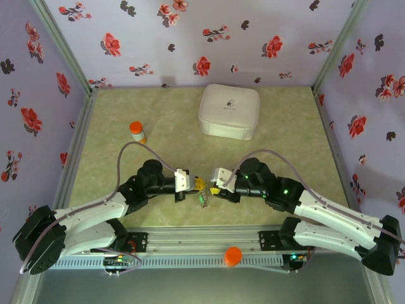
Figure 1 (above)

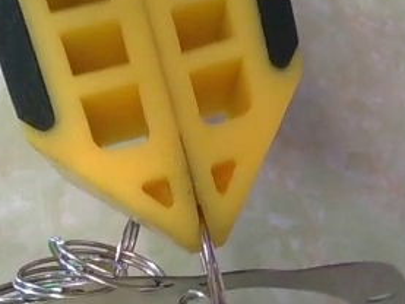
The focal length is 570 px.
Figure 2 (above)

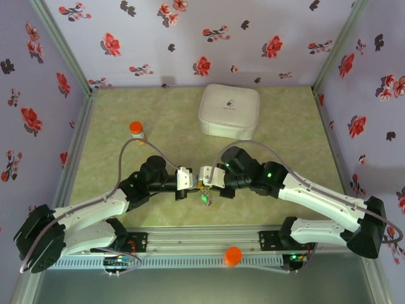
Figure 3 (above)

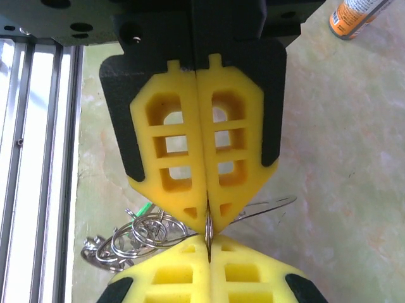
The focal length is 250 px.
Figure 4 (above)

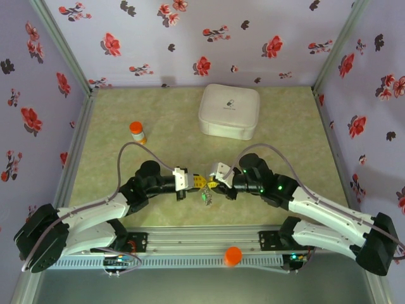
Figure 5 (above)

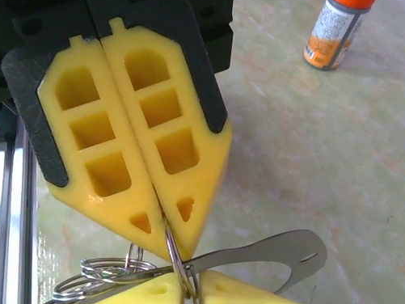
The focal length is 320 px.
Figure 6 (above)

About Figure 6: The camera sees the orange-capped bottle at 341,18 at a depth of 38.8 cm.
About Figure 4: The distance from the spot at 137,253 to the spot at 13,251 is 11.3 cm.
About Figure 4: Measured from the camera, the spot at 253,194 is 8.8 cm away.
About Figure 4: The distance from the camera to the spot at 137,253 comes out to 24.1 cm.
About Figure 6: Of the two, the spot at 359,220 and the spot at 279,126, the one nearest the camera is the spot at 359,220.
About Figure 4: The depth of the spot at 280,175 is 30.1 cm.
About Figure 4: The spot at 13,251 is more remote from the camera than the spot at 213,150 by 14.8 cm.
